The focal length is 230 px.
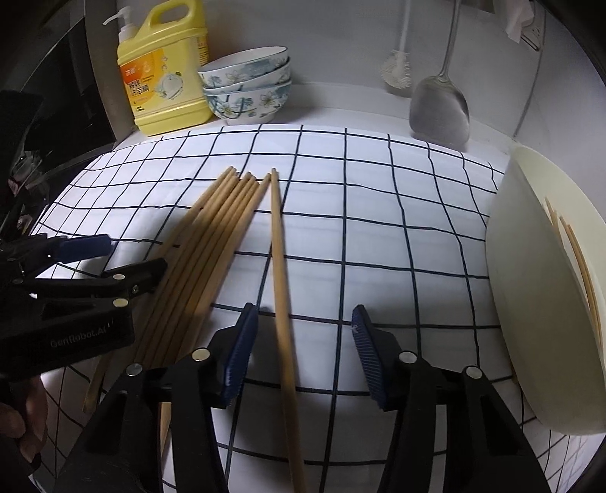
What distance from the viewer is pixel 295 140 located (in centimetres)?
21.7

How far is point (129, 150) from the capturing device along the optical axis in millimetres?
233

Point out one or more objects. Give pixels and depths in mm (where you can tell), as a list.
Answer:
- cream holder (545, 296)
- metal spatula (439, 110): 216 mm
- brush (397, 68): 233 mm

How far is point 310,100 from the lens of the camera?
0.303m

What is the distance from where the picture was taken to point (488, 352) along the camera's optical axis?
108 millimetres

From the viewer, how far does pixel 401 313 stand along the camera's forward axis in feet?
0.415

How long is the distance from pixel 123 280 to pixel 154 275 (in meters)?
0.033

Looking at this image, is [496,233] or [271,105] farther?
[271,105]

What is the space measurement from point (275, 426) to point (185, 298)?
0.292ft

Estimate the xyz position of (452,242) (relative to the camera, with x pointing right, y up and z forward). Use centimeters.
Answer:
(11.8, 1.3, 15.8)

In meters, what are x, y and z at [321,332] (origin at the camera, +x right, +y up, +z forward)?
(0.009, -0.040, 0.121)

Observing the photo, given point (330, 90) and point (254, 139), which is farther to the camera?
point (330, 90)

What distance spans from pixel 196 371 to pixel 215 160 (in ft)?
0.683

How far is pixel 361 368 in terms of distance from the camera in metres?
0.109

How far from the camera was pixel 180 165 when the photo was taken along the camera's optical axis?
0.210m

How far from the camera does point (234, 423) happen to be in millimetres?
91

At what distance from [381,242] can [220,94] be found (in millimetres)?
237

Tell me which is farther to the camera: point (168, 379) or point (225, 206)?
point (225, 206)
